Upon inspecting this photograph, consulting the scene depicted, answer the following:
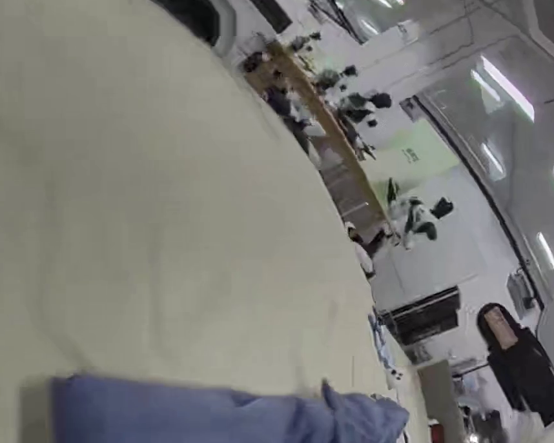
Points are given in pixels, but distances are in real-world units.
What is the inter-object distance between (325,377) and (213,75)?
57.4cm

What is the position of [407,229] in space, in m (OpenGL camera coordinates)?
(1.489, -0.027, -4.179)

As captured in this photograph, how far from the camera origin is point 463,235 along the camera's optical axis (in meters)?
5.049

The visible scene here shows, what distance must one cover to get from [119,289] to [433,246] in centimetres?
549.7

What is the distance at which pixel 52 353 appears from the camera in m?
0.118

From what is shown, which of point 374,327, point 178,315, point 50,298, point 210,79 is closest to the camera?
point 50,298

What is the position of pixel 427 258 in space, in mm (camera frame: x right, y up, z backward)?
(2157, -403, -5107)

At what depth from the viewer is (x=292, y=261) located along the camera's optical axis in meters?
0.493

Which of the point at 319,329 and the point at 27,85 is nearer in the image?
the point at 27,85

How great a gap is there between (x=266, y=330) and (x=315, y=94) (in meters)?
1.506

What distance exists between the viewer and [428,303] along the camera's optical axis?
5260 mm

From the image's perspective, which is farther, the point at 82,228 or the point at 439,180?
the point at 439,180

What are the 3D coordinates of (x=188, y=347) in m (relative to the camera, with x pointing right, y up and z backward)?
(-0.051, -0.074, -0.204)

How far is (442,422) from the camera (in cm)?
308.9

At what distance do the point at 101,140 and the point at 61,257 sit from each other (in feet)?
0.381

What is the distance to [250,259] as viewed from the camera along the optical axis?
1.182 feet

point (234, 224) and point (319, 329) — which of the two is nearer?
point (234, 224)

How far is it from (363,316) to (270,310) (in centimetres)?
56.4

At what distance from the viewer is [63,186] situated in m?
0.178

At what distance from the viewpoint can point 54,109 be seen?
0.208 m

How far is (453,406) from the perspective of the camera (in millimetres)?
3145

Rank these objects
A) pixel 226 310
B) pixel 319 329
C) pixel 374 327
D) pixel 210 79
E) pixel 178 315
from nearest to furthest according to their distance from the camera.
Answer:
pixel 178 315
pixel 226 310
pixel 319 329
pixel 210 79
pixel 374 327

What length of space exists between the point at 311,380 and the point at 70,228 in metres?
0.299
